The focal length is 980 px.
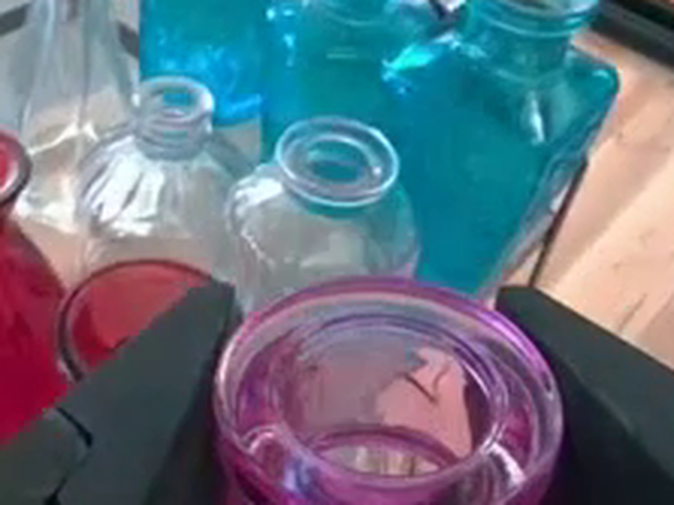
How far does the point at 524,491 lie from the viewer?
82 mm

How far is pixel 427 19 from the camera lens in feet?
1.211

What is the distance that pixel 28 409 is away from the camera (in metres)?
0.270

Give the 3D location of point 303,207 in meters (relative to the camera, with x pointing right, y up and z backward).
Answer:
(-0.010, 0.014, -0.282)

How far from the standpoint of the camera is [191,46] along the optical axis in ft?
1.326

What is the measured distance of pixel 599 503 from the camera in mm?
82

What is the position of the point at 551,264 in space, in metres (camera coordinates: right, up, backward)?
(0.134, -0.006, -0.625)

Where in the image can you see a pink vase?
[382, 458]

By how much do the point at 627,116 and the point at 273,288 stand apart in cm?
53.6

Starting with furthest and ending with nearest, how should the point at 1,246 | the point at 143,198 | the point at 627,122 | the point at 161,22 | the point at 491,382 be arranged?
1. the point at 627,122
2. the point at 161,22
3. the point at 143,198
4. the point at 1,246
5. the point at 491,382

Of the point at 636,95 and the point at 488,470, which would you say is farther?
the point at 636,95

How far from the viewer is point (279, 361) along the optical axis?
0.300ft

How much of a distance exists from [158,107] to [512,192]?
0.400 feet

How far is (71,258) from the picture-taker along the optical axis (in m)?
0.364

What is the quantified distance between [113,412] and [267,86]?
0.331 meters

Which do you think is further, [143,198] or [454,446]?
[143,198]

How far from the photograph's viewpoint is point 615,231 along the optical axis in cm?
65.6
